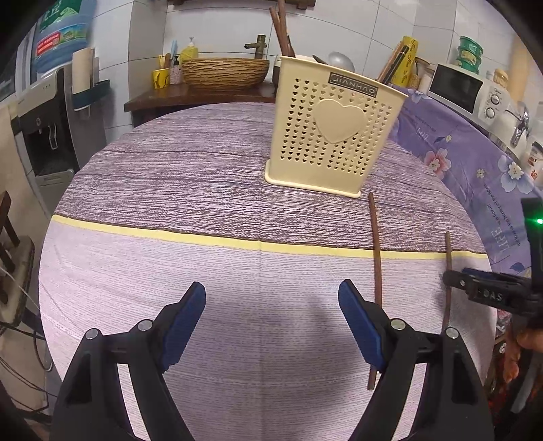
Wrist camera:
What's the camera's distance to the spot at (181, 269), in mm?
160
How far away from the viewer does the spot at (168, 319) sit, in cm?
7.4
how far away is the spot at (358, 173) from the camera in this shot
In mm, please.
240
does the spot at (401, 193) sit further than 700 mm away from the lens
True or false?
False.
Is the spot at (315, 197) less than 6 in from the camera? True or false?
False.
